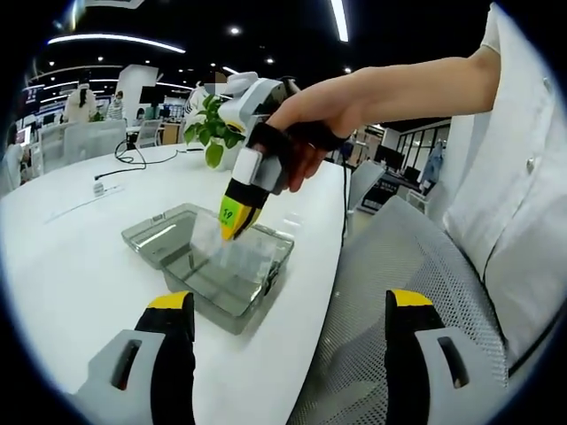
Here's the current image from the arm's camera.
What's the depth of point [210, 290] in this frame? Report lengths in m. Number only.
0.213

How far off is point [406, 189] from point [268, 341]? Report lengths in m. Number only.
3.103

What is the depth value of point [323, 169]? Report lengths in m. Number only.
1.311

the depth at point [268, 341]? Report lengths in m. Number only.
0.171

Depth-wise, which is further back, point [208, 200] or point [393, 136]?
point [393, 136]

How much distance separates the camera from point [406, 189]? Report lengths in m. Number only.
2.560

